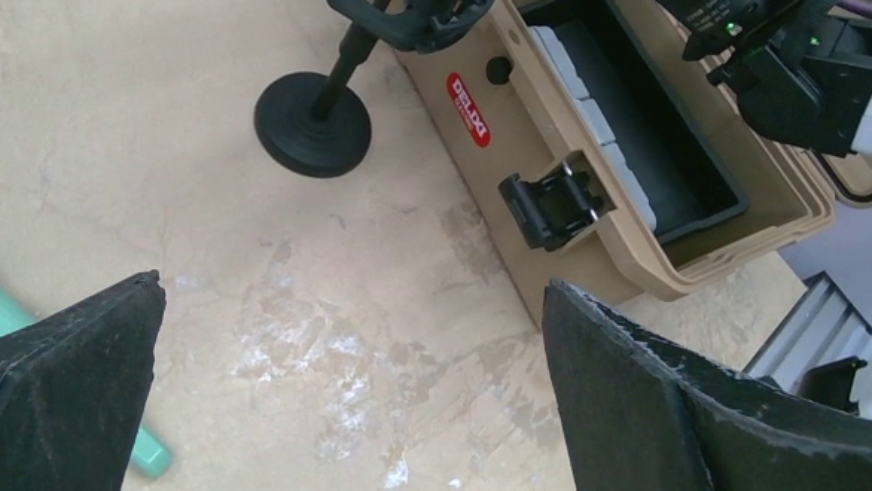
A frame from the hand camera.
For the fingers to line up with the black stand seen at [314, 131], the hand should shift 2.2 in left.
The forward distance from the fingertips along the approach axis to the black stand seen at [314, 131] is 13.4 in.
